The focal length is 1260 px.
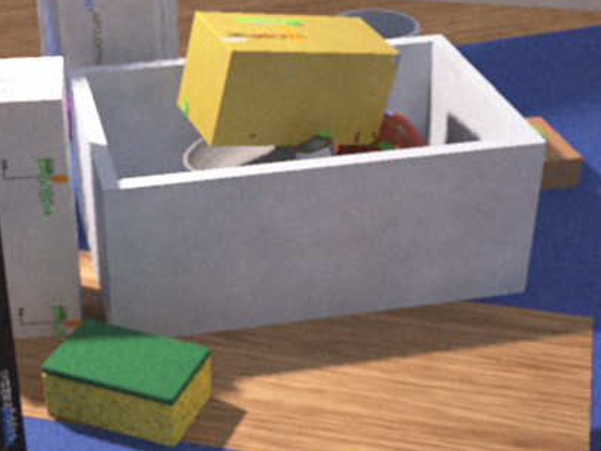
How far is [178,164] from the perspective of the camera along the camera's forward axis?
101.3 centimetres

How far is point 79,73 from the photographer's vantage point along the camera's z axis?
3.124 ft

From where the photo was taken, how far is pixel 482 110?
936mm

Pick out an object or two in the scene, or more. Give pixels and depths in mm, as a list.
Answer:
- nut (315,148): 918 mm
- box (286,79): 883 mm
- sponge (128,381): 754 mm

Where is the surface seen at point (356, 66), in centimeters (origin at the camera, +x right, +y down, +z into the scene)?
(4.0, -11.2, 90.4)

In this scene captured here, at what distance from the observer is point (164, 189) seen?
0.81m

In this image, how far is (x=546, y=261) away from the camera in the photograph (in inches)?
37.95

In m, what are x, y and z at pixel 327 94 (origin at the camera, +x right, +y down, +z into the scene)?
(0.019, -0.093, 0.906)

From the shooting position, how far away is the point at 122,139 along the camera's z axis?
0.99 m

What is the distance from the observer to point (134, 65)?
3.178 feet

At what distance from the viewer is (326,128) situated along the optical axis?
3.025ft

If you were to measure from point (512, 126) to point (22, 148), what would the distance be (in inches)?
13.27

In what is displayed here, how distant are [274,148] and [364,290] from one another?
151 mm

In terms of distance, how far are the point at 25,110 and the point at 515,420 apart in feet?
1.18

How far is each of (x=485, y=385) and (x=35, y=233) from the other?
12.20 inches
